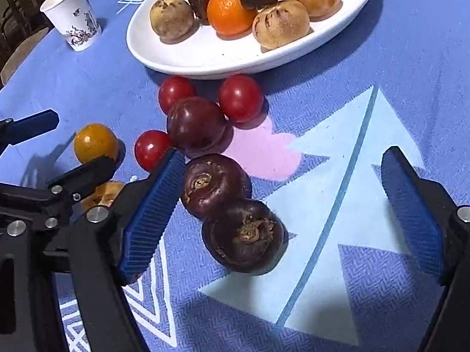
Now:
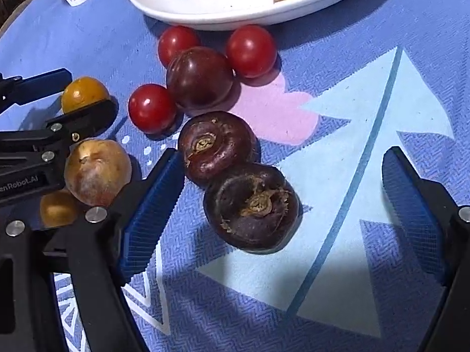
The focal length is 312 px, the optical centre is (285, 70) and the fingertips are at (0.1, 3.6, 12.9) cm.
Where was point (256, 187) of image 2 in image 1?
[245, 218]
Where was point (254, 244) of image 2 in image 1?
[245, 266]
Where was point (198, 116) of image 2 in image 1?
[195, 158]
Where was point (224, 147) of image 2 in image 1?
[218, 185]
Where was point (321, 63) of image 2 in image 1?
[303, 105]
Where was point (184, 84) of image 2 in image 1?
[182, 130]
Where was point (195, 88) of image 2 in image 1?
[192, 134]
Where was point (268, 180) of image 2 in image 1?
[255, 212]
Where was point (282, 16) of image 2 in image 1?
[267, 65]
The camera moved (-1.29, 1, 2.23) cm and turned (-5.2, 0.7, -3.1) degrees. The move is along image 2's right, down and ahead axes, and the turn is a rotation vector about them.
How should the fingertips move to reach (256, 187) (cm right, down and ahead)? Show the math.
In image 1: (245, 218)
Lens distortion: too large to triangulate
Depth by eye ≈ 12.2 cm
Right of the camera ≈ -1.2 cm
Down from the camera ≈ 4.8 cm
Offset = (right, down, depth) - fingertips = (-1.2, 4.8, 12.2) - (0.1, 3.6, 12.9) = (-1.3, 1.2, -0.7) cm
Between the fingers? yes
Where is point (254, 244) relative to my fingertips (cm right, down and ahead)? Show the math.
In image 1: (245, 266)
Lens distortion: too large to triangulate
Depth by eye ≈ 11.5 cm
Right of the camera ≈ -1.3 cm
Down from the camera ≈ 7.3 cm
Offset = (right, down, depth) - fingertips = (-1.3, 7.3, 11.5) - (0.1, 3.6, 12.9) = (-1.4, 3.7, -1.4) cm
Between the fingers? no
